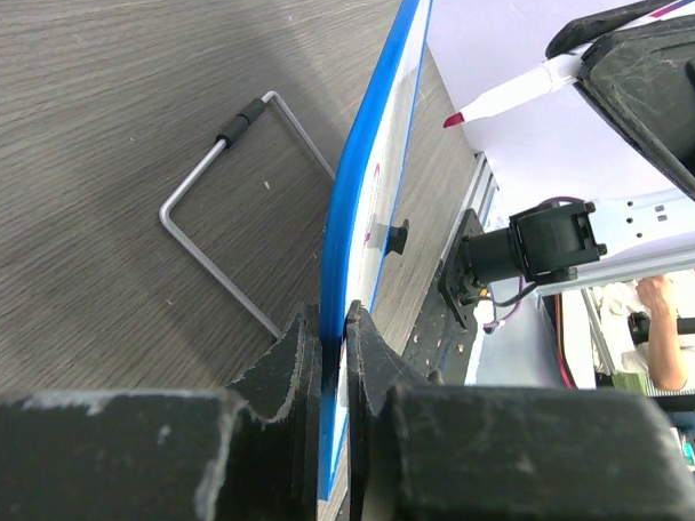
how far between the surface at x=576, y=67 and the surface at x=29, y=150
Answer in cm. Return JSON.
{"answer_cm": 21.2}
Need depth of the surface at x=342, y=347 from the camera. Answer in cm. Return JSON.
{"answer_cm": 11.7}
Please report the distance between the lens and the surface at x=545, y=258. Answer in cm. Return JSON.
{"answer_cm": 48.7}
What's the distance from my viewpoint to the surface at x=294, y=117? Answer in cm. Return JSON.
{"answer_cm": 34.1}
